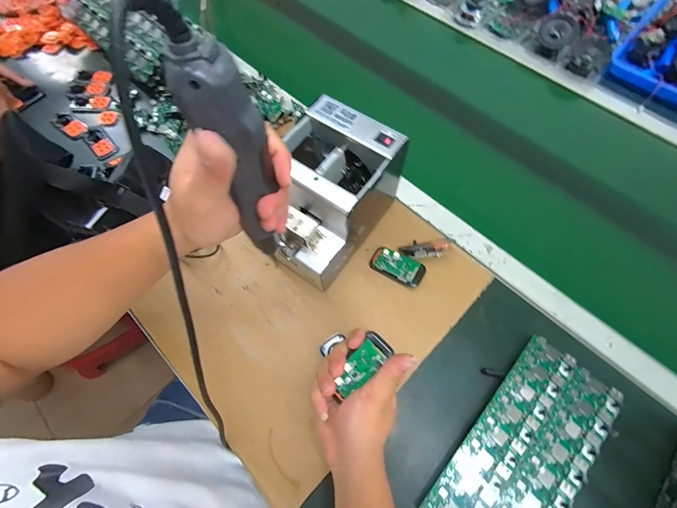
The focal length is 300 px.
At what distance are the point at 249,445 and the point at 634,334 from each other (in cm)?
86.7

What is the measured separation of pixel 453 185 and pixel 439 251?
0.349 metres

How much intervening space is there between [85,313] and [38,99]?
0.588m

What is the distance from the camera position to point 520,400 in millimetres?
361

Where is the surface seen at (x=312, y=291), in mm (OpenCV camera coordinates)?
(-36, 53, 427)

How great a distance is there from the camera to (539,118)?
66.0 cm

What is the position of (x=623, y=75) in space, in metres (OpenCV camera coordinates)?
(0.563, -0.352, 0.600)

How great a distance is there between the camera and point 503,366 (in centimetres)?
39.5

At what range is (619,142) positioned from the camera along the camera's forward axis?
0.597m

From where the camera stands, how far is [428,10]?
721mm

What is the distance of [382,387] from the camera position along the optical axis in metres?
0.276

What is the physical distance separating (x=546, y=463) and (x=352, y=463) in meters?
0.227

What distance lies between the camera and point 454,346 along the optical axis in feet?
1.303

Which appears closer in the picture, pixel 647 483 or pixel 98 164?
pixel 647 483

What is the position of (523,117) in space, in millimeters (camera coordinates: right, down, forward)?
(410, -304, 676)

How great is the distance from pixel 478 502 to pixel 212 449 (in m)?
0.301

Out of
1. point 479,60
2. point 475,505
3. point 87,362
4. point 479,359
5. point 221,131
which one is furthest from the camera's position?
point 87,362

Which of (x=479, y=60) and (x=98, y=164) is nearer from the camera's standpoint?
(x=98, y=164)

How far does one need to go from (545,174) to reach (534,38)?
29.5 cm

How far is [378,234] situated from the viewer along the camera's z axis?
46.3 cm

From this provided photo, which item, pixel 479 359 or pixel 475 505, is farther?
pixel 479 359

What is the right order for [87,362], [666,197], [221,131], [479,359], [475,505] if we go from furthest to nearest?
[87,362], [666,197], [479,359], [475,505], [221,131]

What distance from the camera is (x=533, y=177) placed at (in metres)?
0.653
